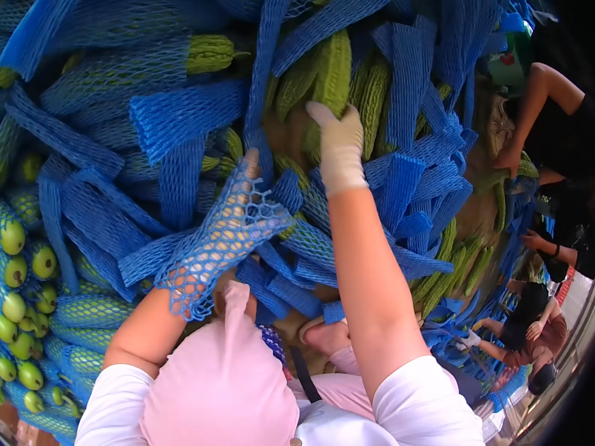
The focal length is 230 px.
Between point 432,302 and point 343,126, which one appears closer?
point 343,126

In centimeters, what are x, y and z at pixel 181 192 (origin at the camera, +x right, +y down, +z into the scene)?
(-16.2, -4.3, 28.9)

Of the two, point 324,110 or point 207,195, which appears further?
point 207,195

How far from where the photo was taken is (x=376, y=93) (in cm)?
35.2

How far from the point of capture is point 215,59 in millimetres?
182

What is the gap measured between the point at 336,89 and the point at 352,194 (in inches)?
5.61

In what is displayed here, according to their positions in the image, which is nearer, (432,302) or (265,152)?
(265,152)

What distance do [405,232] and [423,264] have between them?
10.0 cm

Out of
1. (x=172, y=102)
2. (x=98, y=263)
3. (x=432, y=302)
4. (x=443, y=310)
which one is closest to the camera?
(x=172, y=102)

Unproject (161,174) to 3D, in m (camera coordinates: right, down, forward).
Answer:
(-0.177, -0.064, 0.256)

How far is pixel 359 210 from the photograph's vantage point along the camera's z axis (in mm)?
261

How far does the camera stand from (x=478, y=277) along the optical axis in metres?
0.75

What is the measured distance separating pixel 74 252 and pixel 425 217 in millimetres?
643

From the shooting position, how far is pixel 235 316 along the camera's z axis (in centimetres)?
25.1

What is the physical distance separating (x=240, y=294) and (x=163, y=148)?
22.8cm

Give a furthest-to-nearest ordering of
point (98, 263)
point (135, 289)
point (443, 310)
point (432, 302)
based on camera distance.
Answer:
point (443, 310) > point (432, 302) > point (135, 289) > point (98, 263)

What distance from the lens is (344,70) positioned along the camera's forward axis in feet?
0.83

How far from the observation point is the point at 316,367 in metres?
0.67

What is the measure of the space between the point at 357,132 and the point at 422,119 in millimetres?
258

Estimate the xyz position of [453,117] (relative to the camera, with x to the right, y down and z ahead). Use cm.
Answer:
(41.3, -26.0, 44.3)

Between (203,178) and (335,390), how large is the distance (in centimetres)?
46.1

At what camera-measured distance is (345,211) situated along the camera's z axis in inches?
10.59

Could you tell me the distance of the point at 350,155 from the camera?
259 mm
